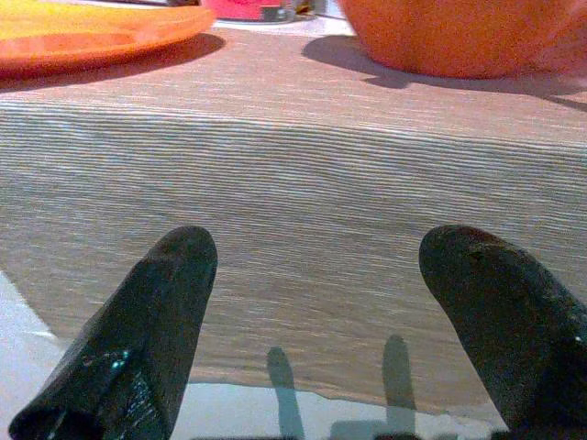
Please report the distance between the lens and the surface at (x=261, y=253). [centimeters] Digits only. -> 16.2
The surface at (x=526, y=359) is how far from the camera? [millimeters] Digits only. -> 66
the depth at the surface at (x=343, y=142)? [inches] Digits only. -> 5.0
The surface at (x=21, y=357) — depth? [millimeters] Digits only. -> 281
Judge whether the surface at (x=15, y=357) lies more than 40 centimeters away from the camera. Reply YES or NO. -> NO
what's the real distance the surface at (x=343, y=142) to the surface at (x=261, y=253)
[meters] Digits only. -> 0.063
